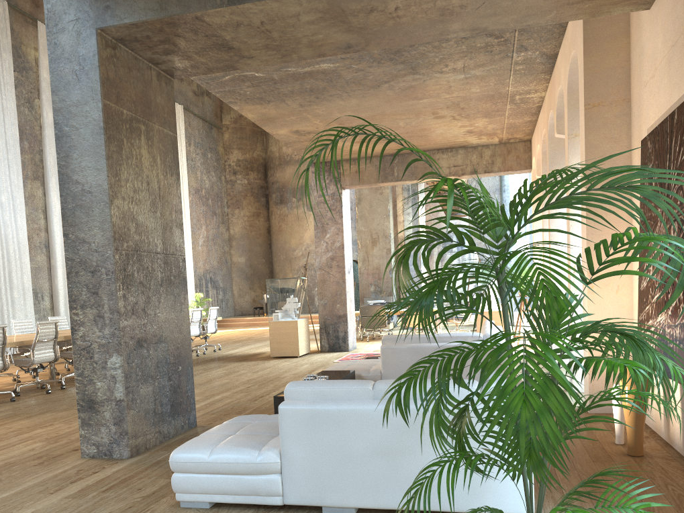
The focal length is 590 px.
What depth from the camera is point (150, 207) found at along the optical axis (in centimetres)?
512

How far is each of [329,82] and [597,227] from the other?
154 inches

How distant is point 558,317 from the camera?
214 centimetres

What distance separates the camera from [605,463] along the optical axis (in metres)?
3.79

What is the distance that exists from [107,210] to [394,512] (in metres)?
3.09

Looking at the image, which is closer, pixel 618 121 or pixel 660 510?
pixel 660 510

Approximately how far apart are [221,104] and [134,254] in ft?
79.5

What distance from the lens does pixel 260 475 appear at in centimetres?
321

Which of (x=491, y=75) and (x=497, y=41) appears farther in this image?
(x=491, y=75)

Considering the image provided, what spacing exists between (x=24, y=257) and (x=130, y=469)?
1258 cm

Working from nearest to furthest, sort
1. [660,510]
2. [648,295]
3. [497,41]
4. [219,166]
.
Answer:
[660,510] < [648,295] < [497,41] < [219,166]

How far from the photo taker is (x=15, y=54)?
15.7m

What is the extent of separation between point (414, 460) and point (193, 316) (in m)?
10.2

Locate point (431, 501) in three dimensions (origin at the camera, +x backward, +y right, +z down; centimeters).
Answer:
(-297, 47, 129)

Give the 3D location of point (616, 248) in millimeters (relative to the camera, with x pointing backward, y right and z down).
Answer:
(-1932, 890, -23)

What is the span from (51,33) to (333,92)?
4007 millimetres

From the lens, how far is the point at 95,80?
465cm

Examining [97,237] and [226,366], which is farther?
[226,366]

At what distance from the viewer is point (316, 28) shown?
4.83m

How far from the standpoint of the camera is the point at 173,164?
5.59 meters

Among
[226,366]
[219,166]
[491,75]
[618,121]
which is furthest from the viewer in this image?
[219,166]

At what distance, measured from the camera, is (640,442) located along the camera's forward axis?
391cm

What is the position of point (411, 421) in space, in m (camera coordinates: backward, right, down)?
(-3.02, 0.36, 0.86)
